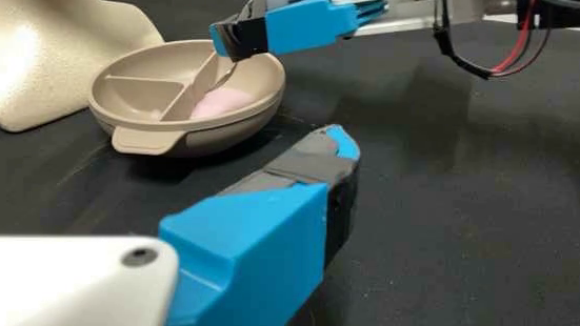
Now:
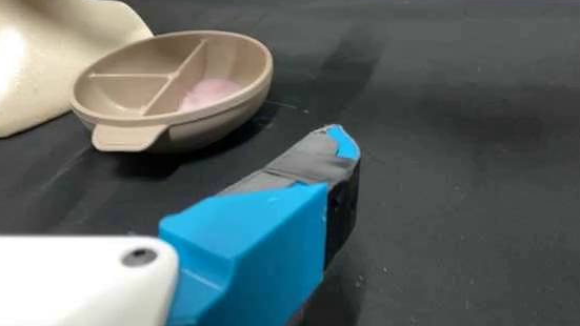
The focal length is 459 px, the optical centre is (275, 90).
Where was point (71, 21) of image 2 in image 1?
[87, 22]
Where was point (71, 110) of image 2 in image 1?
[85, 109]
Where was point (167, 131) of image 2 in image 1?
[184, 138]
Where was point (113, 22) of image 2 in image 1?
[126, 25]
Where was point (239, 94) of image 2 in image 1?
[253, 105]
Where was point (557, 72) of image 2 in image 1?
[556, 102]
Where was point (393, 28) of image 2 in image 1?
[399, 49]
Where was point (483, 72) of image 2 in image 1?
[486, 98]
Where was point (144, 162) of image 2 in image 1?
[157, 165]
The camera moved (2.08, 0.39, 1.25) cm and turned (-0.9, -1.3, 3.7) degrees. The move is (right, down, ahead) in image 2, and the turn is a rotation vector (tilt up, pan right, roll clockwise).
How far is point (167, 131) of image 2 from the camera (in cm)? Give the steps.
In image 1: (184, 138)
Lens distortion: small
With the camera's turn undone = (184, 138) rotated by (0.9, 1.3, -3.7) degrees = (198, 136)
Shift in x = 198 − 167 = 31 px
Pixels from centre = 198 − 275 = -77 px
Depth = (focal length × move right − pixels from centre × move ahead) / shift = (459 × 2.08 − (-77) × 1.25) / 31 = (954.72 − (-96.25)) / 31 = 1050.97 / 31 = 33.9 cm
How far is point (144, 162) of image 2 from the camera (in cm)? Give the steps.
In image 1: (157, 165)
Lens distortion: small
With the camera's turn undone = (157, 165) rotated by (0.9, 1.3, -3.7) degrees = (173, 164)
Shift in x = 173 − 144 = 29 px
Pixels from centre = 173 − 275 = -102 px
Depth = (focal length × move right − pixels from centre × move ahead) / shift = (459 × 2.08 − (-102) × 1.25) / 29 = (954.72 − (-127.5)) / 29 = 1082.22 / 29 = 37.3 cm
